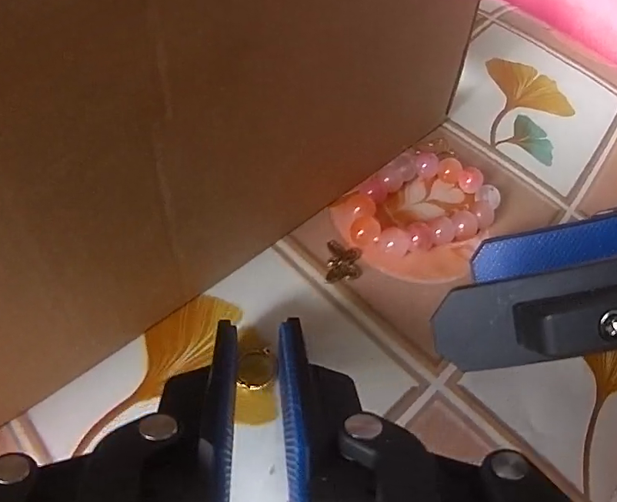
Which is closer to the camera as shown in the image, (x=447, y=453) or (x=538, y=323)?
(x=538, y=323)

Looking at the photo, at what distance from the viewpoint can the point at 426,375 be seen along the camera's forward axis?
0.428 feet

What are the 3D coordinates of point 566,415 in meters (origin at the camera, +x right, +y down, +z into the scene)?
(0.080, 0.050, 0.124)

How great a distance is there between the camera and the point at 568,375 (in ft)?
0.433

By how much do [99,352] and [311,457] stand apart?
7.3 centimetres

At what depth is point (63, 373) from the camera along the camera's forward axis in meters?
0.114

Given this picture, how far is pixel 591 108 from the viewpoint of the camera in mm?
209

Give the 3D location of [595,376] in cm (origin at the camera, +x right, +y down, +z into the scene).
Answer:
(9.6, 4.2, 13.2)

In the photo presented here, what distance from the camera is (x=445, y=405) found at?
0.411ft

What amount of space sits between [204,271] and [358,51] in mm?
75

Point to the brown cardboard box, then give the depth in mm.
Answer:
(66,135), 70 mm

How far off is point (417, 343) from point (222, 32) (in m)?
0.100

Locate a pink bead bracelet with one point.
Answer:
[418, 206]

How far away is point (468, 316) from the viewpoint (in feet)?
0.316

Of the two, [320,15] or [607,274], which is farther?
[320,15]

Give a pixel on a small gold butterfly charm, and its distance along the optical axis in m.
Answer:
(343,260), 0.152 m

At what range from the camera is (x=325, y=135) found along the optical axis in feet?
0.439

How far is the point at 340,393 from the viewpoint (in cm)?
9.5

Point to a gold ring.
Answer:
[254,373]

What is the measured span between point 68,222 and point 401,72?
11.1 centimetres
